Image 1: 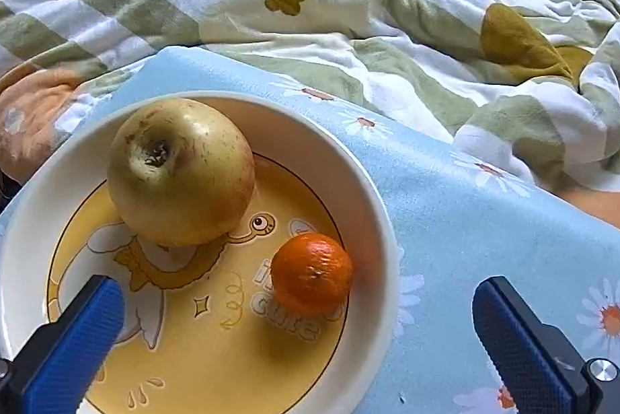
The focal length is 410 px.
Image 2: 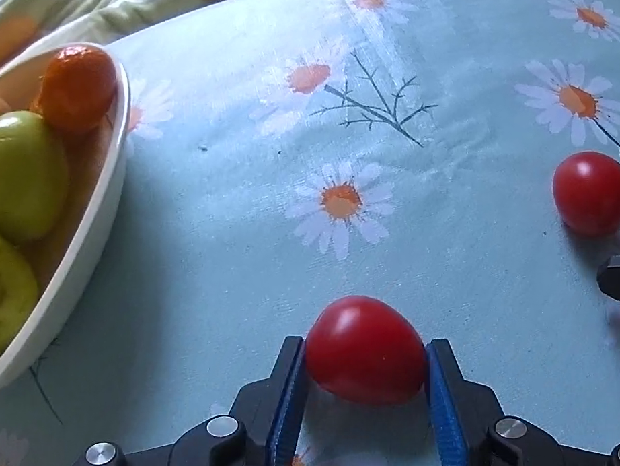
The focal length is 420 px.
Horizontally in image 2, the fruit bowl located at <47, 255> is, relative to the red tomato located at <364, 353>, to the left.
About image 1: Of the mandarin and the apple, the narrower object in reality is the mandarin.
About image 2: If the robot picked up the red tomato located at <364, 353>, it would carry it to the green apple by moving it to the left in the frame.
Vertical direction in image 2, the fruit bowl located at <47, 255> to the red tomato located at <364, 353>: down.
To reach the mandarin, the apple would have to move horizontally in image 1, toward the right.
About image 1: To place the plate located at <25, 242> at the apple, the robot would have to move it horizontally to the right in the image.
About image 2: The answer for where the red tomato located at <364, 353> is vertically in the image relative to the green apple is down.
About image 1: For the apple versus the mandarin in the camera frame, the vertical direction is up.
